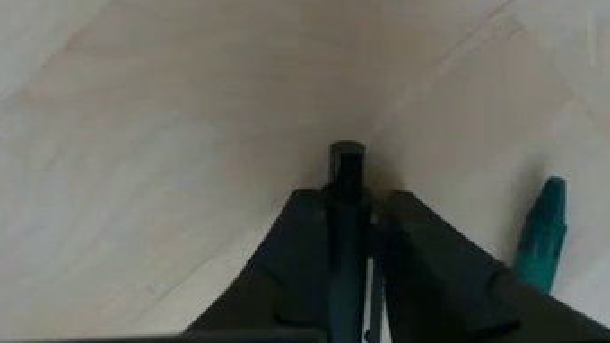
Q: Distance from camera to the thin black pen seen at (347, 184): does it exceed 0.2 m? Reply YES or NO.
A: NO
Q: I want to know how far the green-capped stick seen at (540, 236) is from the camera. Give it in m. Just the number.
A: 0.103
Q: Tell me which of point (521, 311) and point (388, 225) is more distant from the lens.
A: point (388, 225)
Q: Need the camera-distance difference: point (56, 20) minus point (531, 318). Give it in m. Just the number.
A: 0.028
